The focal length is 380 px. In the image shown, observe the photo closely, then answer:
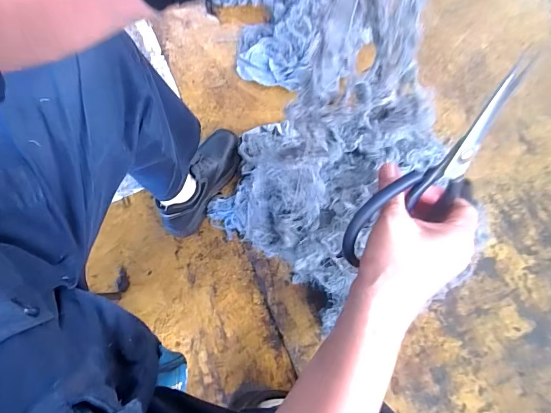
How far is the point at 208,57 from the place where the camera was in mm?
995

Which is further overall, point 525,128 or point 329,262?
point 525,128

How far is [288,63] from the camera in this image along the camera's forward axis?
933 mm

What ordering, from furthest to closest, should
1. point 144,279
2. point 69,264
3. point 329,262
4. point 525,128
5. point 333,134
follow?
1. point 525,128
2. point 144,279
3. point 329,262
4. point 333,134
5. point 69,264

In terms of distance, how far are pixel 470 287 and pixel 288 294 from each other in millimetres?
376

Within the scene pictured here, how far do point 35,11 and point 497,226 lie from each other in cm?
87.5

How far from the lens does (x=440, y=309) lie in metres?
0.765

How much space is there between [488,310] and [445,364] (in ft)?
0.465

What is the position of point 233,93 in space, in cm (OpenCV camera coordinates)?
(-10.7, -28.9, 96.3)

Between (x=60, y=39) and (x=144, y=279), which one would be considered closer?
(x=60, y=39)

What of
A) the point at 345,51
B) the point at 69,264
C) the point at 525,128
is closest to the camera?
the point at 345,51

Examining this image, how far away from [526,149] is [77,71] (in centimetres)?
92.4

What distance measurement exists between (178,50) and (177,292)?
636mm

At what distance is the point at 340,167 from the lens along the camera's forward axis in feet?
2.571

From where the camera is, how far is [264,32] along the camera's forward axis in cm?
97.9

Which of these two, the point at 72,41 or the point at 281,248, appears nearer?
the point at 72,41

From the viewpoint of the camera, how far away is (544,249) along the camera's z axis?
798mm

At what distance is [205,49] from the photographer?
1.004m

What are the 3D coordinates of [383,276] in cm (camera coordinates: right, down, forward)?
(7.4, 4.7, 25.5)

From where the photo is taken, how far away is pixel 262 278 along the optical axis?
79.2cm

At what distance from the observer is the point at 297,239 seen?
2.409 feet

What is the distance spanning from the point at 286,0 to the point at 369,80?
73.3 centimetres

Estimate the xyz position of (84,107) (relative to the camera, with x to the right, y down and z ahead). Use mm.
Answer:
(-219, -113, 431)
